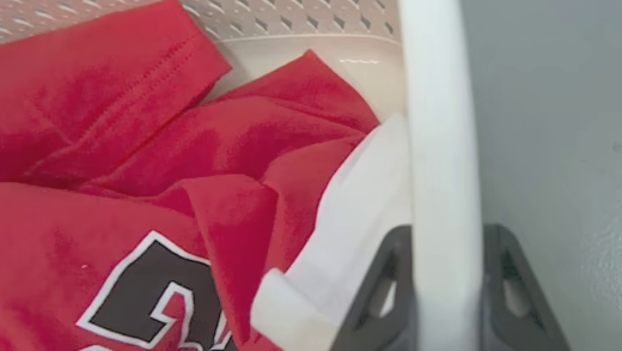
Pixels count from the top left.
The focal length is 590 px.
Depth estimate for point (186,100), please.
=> About 23.5 cm.
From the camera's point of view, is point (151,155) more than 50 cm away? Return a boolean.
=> False
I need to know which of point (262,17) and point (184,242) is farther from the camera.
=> Point (262,17).
